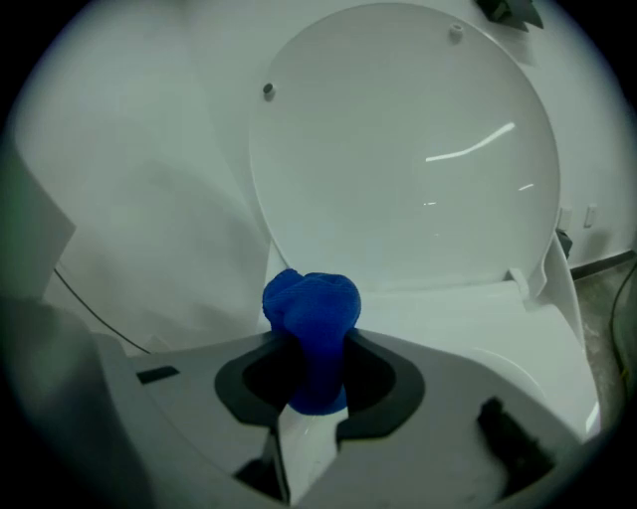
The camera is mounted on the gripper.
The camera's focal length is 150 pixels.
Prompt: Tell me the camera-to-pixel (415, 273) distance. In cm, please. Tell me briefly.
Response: 15.1 centimetres.

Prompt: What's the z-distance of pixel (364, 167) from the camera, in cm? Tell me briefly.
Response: Close to 14.0 centimetres.

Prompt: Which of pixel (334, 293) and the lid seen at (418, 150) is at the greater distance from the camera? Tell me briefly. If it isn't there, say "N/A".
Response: It would be the lid seen at (418, 150).

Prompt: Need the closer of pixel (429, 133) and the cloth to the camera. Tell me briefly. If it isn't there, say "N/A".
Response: It's the cloth.

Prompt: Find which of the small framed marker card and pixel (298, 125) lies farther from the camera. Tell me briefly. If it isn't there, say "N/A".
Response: N/A

